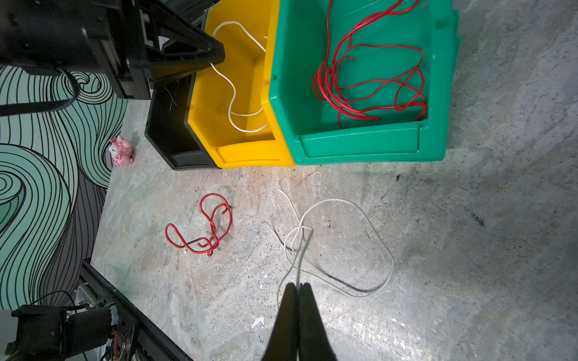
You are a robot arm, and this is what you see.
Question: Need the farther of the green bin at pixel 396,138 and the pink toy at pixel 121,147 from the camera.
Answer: the pink toy

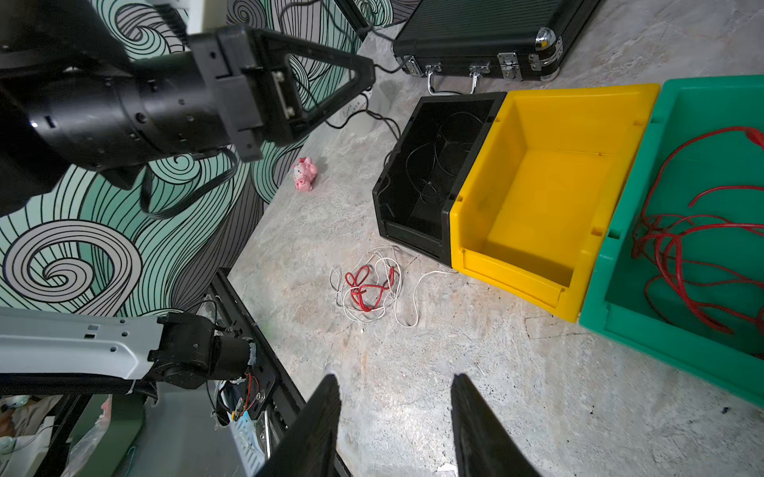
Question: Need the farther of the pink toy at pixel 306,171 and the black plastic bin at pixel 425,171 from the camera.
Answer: the pink toy

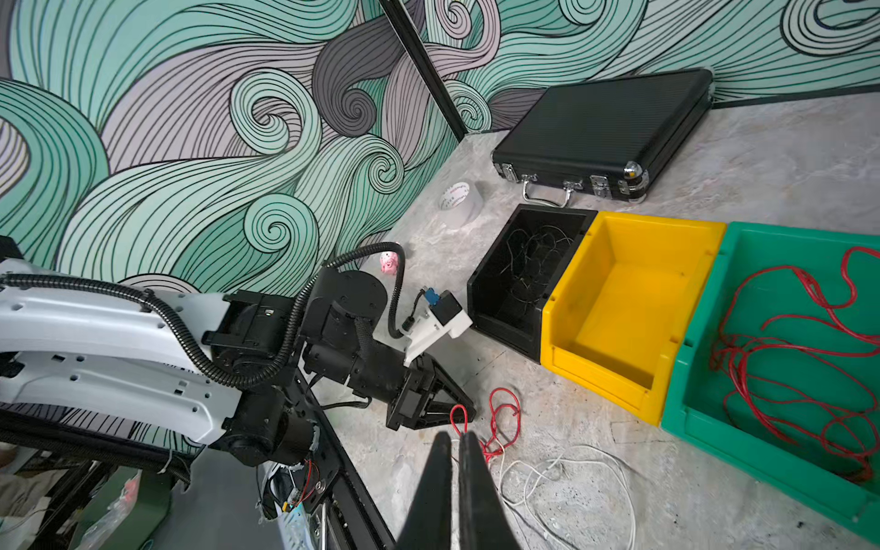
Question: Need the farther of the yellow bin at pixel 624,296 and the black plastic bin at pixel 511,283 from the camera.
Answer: the black plastic bin

